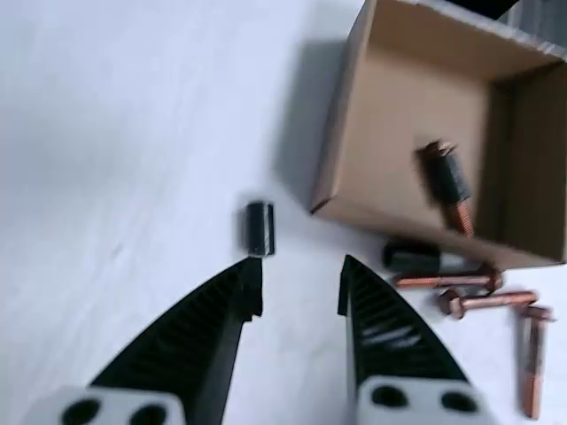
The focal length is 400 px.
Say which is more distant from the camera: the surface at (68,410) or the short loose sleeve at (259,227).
The short loose sleeve at (259,227).
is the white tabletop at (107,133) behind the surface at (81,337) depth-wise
Yes.
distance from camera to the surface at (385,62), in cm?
Approx. 34.7cm.
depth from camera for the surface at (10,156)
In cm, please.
Approx. 25.9cm.
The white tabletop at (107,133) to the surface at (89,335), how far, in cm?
Approx. 13.4cm.
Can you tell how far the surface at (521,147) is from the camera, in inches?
Approx. 12.5in.
